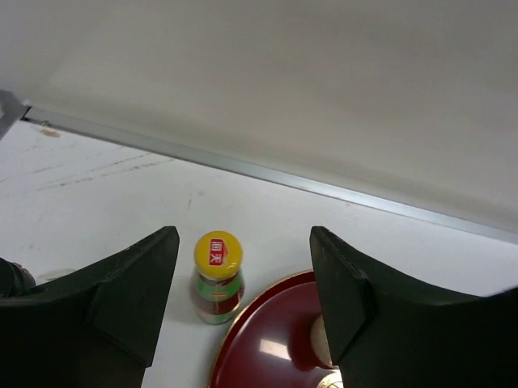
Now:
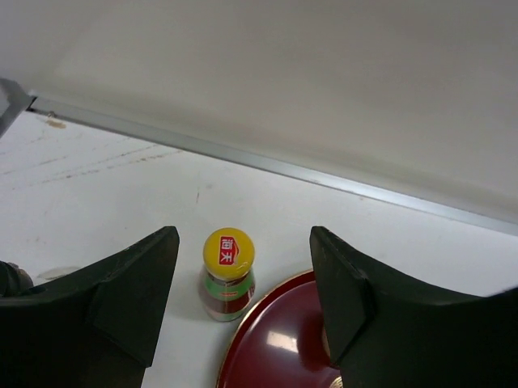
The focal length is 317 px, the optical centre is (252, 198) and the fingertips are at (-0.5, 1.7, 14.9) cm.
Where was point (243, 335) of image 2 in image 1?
[233, 338]
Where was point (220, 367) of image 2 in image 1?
[211, 370]
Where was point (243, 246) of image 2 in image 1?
[231, 248]
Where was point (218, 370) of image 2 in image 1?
[209, 374]
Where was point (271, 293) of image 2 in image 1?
[261, 295]
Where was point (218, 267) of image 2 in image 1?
[209, 267]
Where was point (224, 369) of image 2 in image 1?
[215, 372]
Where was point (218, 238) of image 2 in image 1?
[208, 241]
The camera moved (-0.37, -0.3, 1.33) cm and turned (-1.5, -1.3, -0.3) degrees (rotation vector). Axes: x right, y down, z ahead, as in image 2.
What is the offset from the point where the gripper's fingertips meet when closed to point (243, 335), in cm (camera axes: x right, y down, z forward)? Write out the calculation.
Same point in image 1: (233, 338)
Lens distortion: small
Corrected for the turn = (233, 338) rotated by (1.5, 1.3, 0.3) degrees = (240, 328)
Shift in y = 328 - 335 = -7 px, too small to triangulate
Depth by eye: about 34.4 cm
Right of the camera: about -1.1 cm
Down from the camera: about 15.0 cm
From the fingertips = (right, down, depth) - fingertips = (-1.1, 15.0, 34.4) - (-0.5, 1.7, 14.9) = (-0.6, 13.3, 19.5) cm
Between the fingers? no
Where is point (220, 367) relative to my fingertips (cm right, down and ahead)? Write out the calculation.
Same point in image 1: (211, 370)
Lens distortion: small
Corrected for the turn = (211, 370) rotated by (1.5, 1.3, 0.3) degrees = (218, 359)
Shift in y = 359 - 367 = -8 px, too small to triangulate
Depth by eye: about 31.7 cm
Right of the camera: about -3.3 cm
Down from the camera: about 17.1 cm
From the fingertips = (right, down, depth) - fingertips = (-3.3, 17.1, 31.7) - (-0.5, 1.7, 14.9) = (-2.8, 15.4, 16.8) cm
Between the fingers? no
